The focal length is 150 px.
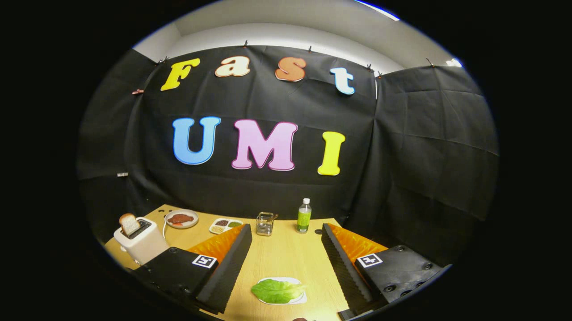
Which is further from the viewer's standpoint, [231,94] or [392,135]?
[392,135]

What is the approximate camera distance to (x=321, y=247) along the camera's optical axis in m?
0.543

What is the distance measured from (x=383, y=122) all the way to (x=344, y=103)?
0.337 m

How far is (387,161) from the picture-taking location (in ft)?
2.770

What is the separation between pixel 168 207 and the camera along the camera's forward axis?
0.684 meters

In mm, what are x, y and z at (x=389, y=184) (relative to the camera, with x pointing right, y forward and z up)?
(657, 812, -137)

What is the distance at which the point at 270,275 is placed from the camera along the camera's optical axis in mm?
363

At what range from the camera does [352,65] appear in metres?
0.830

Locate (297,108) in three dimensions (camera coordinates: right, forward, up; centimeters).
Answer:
(4.1, 80.4, 39.3)

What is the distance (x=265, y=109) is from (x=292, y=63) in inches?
17.70

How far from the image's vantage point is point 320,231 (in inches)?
26.90

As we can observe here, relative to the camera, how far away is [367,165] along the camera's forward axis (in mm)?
946

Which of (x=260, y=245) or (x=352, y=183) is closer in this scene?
(x=260, y=245)

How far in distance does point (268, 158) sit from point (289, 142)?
0.154 meters

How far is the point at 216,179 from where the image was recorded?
77.6 centimetres

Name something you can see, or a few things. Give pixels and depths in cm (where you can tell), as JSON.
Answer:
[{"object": "white toaster", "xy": [143, 243]}, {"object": "plate", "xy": [181, 219], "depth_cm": 57.4}]

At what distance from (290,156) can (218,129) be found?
455 millimetres
